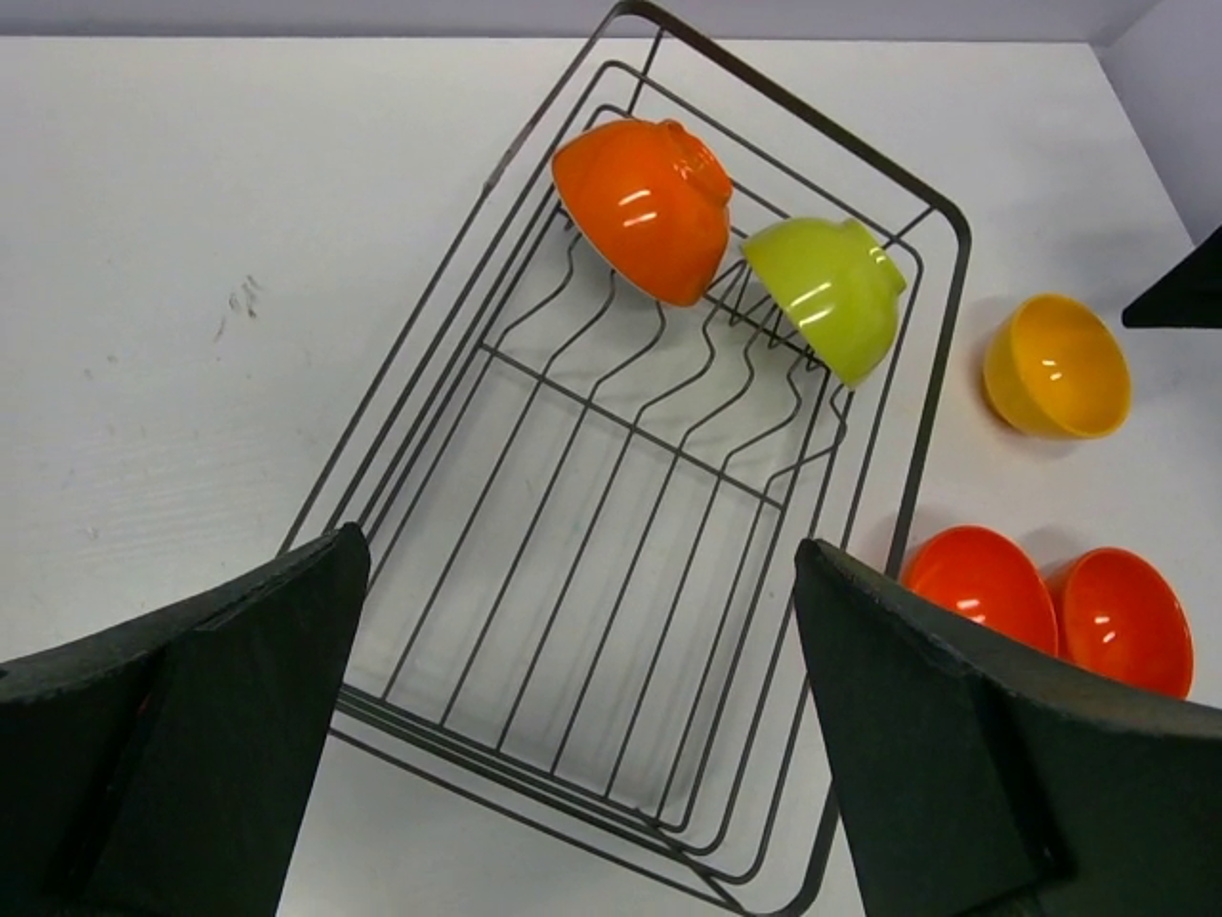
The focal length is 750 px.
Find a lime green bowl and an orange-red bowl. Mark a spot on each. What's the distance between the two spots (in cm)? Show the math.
Lime green bowl: at (825, 293), depth ≈ 39.5 cm
Orange-red bowl: at (646, 205), depth ≈ 38.1 cm
Gap in the image plane ≈ 10.4 cm
Depth gap = 39.5 − 38.1 = 1.4 cm
Total distance = √(gap in the image plane² + depth gap²) = √(10.4² + 1.4²) = 10.5 cm
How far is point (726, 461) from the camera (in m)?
0.468
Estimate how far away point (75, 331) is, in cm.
37.0
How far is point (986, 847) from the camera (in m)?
0.074
